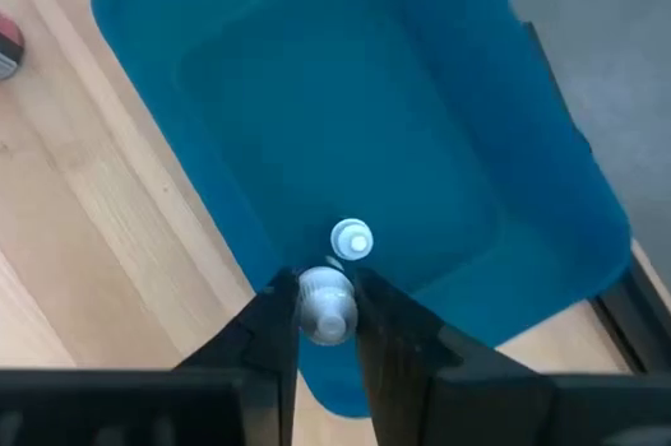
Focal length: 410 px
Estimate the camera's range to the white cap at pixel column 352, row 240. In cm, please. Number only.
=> 17.7
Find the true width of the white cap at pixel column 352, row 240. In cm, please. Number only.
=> 1.8
